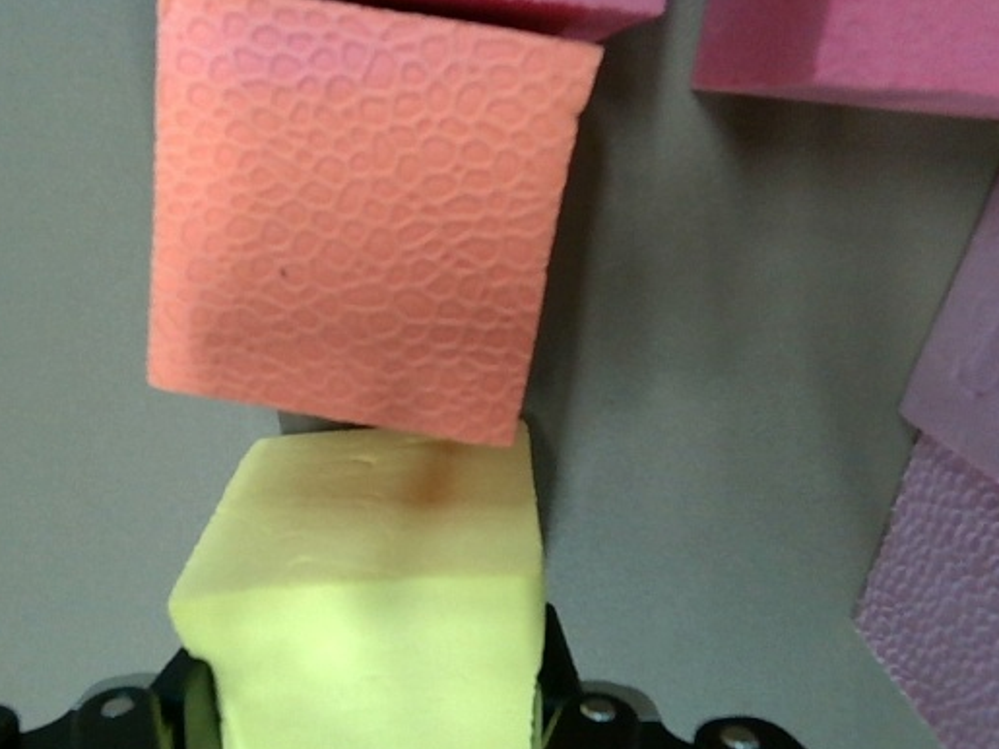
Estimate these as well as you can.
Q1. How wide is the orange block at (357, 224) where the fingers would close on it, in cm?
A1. 5.7 cm

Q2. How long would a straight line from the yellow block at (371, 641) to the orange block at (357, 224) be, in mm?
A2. 68 mm

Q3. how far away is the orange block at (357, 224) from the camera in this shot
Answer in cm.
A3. 10.7 cm

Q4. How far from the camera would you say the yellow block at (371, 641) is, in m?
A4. 0.125 m

